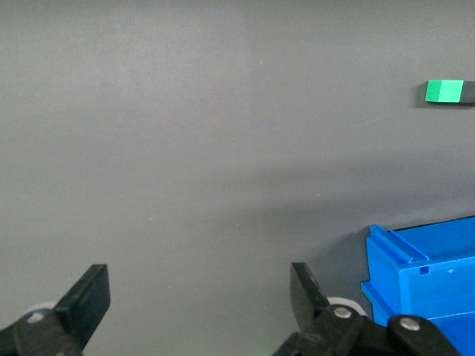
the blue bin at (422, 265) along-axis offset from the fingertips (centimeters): 26.1
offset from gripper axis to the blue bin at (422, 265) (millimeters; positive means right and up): (293, -100)
